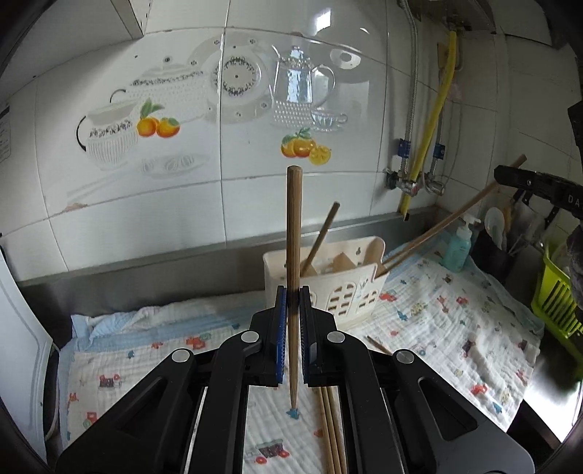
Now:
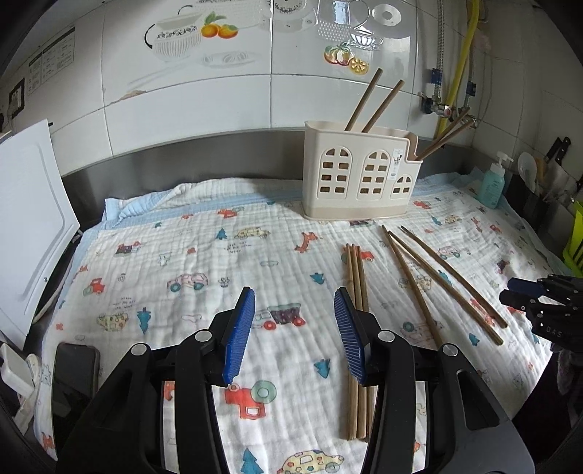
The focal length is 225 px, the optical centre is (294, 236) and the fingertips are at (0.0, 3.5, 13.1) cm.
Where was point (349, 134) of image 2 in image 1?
[313, 279]
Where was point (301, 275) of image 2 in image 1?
[278, 413]
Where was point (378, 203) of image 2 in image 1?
[343, 320]
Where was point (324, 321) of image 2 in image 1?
[304, 450]
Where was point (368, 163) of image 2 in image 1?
[333, 297]
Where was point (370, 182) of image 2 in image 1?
[335, 309]
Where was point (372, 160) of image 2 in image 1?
[337, 293]
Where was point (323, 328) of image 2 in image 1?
[304, 456]
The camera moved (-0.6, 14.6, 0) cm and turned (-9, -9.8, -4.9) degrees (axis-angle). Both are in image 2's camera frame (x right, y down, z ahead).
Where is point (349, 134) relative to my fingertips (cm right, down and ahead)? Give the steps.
Same point in image 1: (313, 279)
Lens distortion: too large to triangulate
Estimated depth ≈ 26.7 cm
Right of the camera ≈ 7.2 cm
Down from the camera ≈ -13.3 cm
Offset = (right, down, depth) - fingertips = (7.2, -13.3, 26.7) - (0.0, 3.5, 13.1) = (7.2, -16.8, 13.6) cm
Between the fingers? no
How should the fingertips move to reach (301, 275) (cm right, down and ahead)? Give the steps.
Same point in image 1: (278, 413)
Lens distortion: too large to triangulate
Estimated depth ≈ 26.1 cm
Right of the camera = (x - centre x) · depth / focal length = (301 - 294) · 26.1 / 225 = 0.8 cm
Down from the camera = (y - centre y) · depth / focal length = (275 - 236) · 26.1 / 225 = 4.5 cm
Offset = (right, down, depth) - fingertips = (0.8, 4.5, 26.1) - (0.0, 3.5, 13.1) = (0.8, 1.0, 13.0) cm
Between the fingers? no
